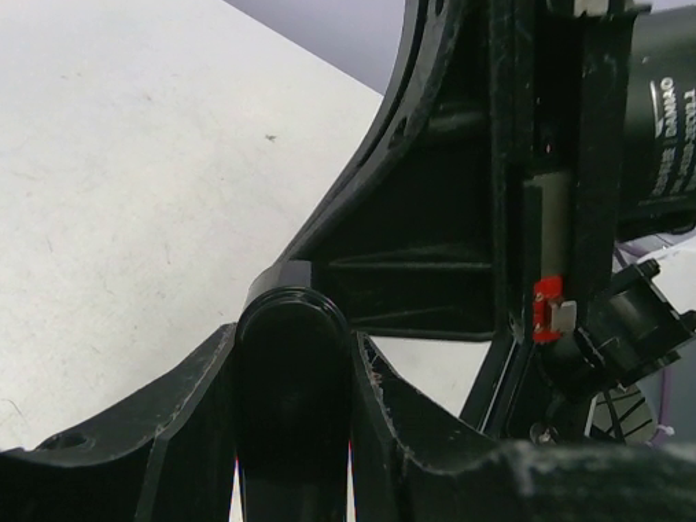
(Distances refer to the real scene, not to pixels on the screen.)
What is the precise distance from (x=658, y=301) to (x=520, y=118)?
340 millimetres

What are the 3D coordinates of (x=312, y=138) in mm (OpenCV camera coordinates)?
(-42, -142, 630)

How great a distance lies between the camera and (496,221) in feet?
0.47

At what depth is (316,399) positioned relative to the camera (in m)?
0.13

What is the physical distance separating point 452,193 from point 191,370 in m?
0.09

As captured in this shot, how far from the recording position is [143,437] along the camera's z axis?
0.07m

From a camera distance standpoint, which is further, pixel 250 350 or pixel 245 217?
pixel 245 217

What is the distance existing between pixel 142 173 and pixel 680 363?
0.60m

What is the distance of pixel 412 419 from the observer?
0.279 feet

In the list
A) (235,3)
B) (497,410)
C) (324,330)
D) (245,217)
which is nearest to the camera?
(324,330)

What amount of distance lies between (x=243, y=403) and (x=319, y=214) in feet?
0.22

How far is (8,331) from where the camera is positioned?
0.40 m

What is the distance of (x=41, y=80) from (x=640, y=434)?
2.302 ft

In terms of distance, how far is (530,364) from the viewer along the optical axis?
512 millimetres

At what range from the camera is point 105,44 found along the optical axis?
2.025 ft

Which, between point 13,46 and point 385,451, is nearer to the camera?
point 385,451

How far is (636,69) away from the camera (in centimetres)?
13.8

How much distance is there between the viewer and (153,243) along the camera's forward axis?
480 millimetres

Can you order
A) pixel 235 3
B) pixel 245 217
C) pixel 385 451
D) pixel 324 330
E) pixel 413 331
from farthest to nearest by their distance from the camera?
pixel 235 3, pixel 245 217, pixel 413 331, pixel 324 330, pixel 385 451

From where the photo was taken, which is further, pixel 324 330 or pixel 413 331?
pixel 413 331

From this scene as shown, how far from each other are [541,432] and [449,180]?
1.301 ft

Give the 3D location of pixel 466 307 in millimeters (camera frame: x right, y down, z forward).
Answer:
(35, 14, 163)

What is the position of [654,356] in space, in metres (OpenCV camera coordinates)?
(0.227, 0.071, 0.411)
